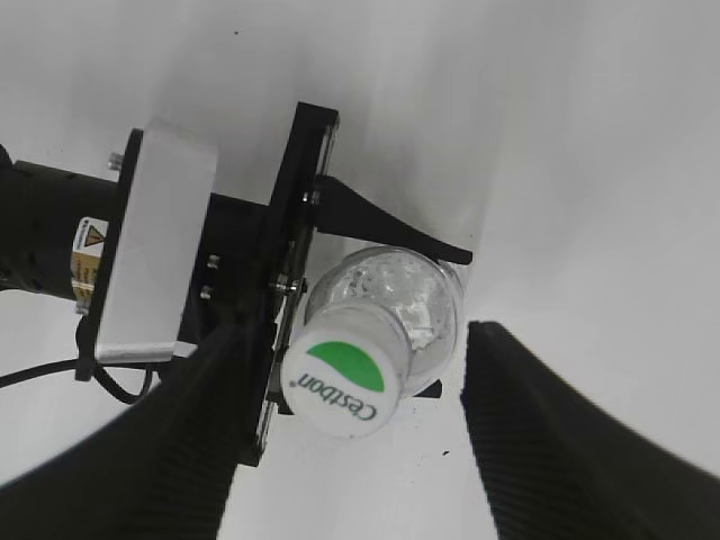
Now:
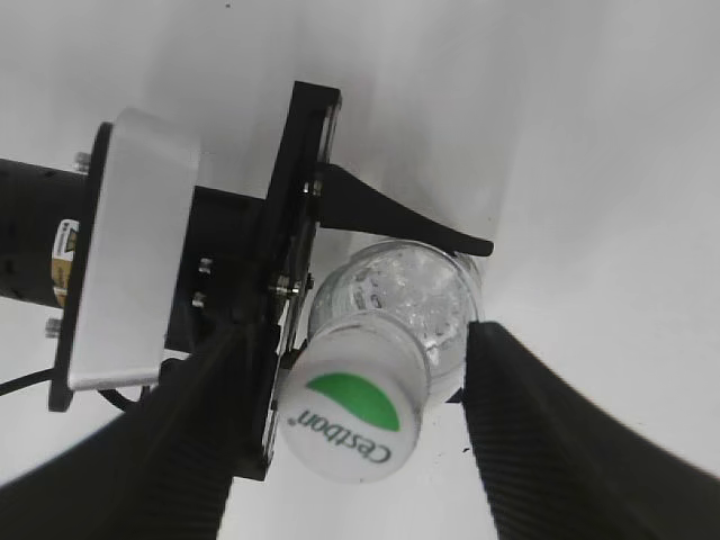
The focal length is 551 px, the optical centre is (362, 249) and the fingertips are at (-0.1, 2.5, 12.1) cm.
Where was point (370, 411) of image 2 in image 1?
[360, 374]
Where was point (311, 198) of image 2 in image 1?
[309, 206]
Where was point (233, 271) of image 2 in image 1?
[238, 268]
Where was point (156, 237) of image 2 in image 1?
[178, 229]
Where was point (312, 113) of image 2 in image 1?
[312, 131]
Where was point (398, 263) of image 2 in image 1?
[387, 267]
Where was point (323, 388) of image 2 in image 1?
[321, 355]
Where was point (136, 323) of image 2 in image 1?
[157, 303]
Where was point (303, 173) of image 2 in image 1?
[302, 184]
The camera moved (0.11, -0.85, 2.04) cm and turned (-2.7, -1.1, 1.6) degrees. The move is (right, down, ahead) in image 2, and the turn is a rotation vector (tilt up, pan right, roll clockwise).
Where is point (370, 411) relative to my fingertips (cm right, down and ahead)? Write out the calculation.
Match in image 1: (360, 374)
Lens distortion: small
Without the rotation = (360, 374) rotated by (2.7, 1.1, -1.6) degrees = (374, 347)
Shift in y = 347 − 411 = -64 px
Pixels from centre = 347 − 249 = 98 px
Depth = (focal length × move down − pixels from centre × move ahead) ÷ shift = (551 × (-0.85) − 98 × 2.04) ÷ (-64) = (-468.35 − 199.92) ÷ (-64) = -668.27 ÷ (-64) = 10.4 cm
Right of the camera = (x − centre x) × depth ÷ focal length = (370 − 362) × 10.4 ÷ 551 = 0.2 cm
Down from the camera = (y − centre y) × depth ÷ focal length = (411 − 249) × 10.4 ÷ 551 = 3.1 cm
From the fingertips = (right, down, depth) − fingertips = (0.2, 3.1, 10.4) − (-0.1, 2.5, 12.1) = (0.3, 0.6, -1.7) cm
Would the fingertips close on that exact spot? yes
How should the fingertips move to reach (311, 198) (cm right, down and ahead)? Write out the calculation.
Match in image 1: (309, 206)
Lens distortion: small
Without the rotation = (309, 206) rotated by (2.7, 1.1, -1.6) degrees = (318, 181)
Shift in y = 181 − 198 = -17 px
Pixels from centre = 181 − 249 = -68 px
Depth = (focal length × move down − pixels from centre × move ahead) ÷ shift = (551 × (-0.85) − (-68) × 2.04) ÷ (-17) = (-468.35 − (-138.72)) ÷ (-17) = -329.63 ÷ (-17) = 19.4 cm
Right of the camera = (x − centre x) × depth ÷ focal length = (311 − 362) × 19.4 ÷ 551 = -1.8 cm
Down from the camera = (y − centre y) × depth ÷ focal length = (198 − 249) × 19.4 ÷ 551 = -1.8 cm
From the fingertips = (right, down, depth) − fingertips = (-1.8, -1.8, 19.4) − (-0.1, 2.5, 12.1) = (-1.7, -4.3, 7.3) cm
Would the fingertips close on that exact spot? no
